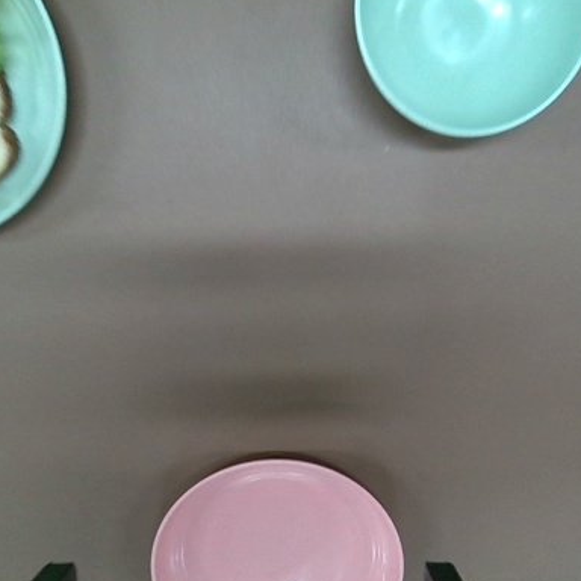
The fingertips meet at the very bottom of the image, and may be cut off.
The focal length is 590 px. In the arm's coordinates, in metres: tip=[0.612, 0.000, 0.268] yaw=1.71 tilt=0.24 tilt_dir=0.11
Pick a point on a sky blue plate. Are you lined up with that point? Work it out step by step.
Sky blue plate: at (468, 59)
Where the gripper would land: (275, 319)
Offset right in the image ≈ 0.124 m
Offset up in the image ≈ 0.165 m
Image right, in the arm's axes = (cos(yaw), sin(yaw)) = (cos(1.71), sin(1.71)) = (-0.139, 0.990)
Image up, in the arm's axes = (-sin(yaw), cos(yaw)) = (-0.990, -0.139)
Move = offset right * image right + offset up * image up = 0.124 * (-0.139, 0.990) + 0.165 * (-0.990, -0.139) = (-0.181, 0.100) m
New position = tip + move = (0.612, 0.000) + (-0.181, 0.100) = (0.431, 0.100) m
Distance to move = sqrt((-0.181)^2 + 0.100^2) = 0.207 m
Lined up (within 0.02 m)? 0.207 >= 0.02, so no
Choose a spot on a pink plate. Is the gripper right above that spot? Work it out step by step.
Pink plate: at (276, 566)
Where the gripper would land: (275, 319)
Offset right in the image ≈ -0.006 m
Offset up in the image ≈ -0.208 m
Image right, in the arm's axes = (cos(yaw), sin(yaw)) = (cos(1.71), sin(1.71)) = (-0.139, 0.990)
Image up, in the arm's axes = (-sin(yaw), cos(yaw)) = (-0.990, -0.139)
Move = offset right * image right + offset up * image up = -0.006 * (-0.139, 0.990) + (-0.208) * (-0.990, -0.139) = (0.207, 0.023) m
New position = tip + move = (0.612, 0.000) + (0.207, 0.023) = (0.819, 0.023) m
Distance to move = sqrt(0.207^2 + 0.023^2) = 0.208 m
Lined up (within 0.02 m)? 0.208 >= 0.02, so no
